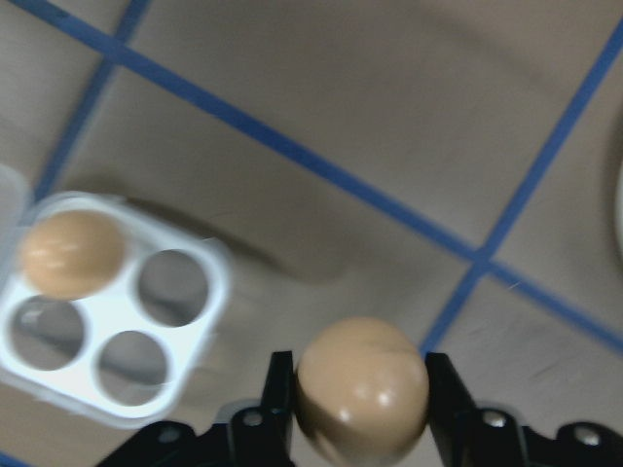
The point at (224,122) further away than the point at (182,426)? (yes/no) yes
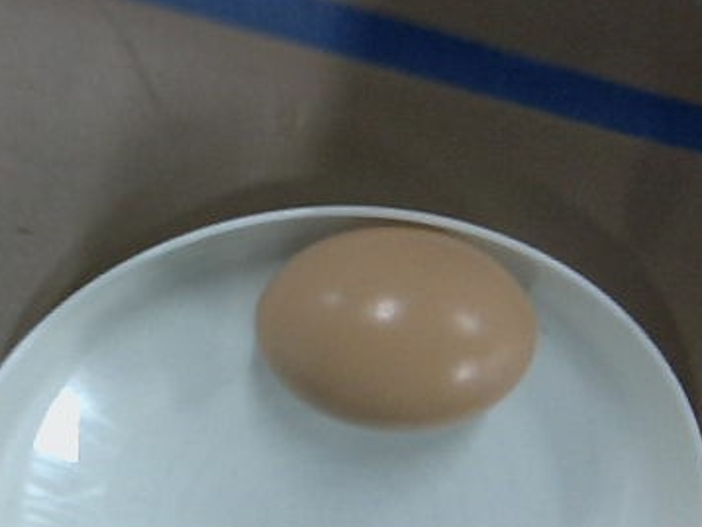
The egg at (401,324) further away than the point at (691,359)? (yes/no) no
